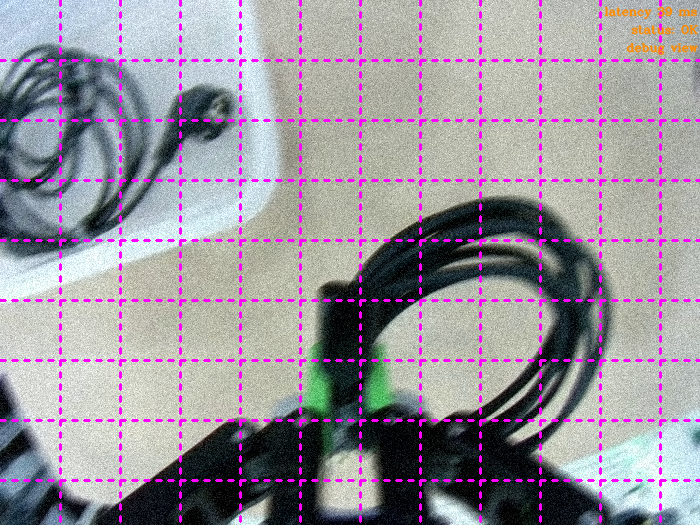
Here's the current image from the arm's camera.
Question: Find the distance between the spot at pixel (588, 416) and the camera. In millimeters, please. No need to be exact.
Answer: Around 363 mm

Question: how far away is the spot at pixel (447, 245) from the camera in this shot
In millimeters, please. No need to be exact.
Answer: Around 127 mm

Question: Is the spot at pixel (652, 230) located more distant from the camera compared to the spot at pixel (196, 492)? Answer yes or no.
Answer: Yes

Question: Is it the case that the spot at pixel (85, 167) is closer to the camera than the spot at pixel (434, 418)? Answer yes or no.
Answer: Yes

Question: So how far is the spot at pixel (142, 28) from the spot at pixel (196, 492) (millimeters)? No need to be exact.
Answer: Around 323 mm

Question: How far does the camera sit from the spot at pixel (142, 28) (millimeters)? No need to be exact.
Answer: Around 246 mm

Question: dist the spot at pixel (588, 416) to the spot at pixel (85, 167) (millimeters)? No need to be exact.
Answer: Around 553 mm

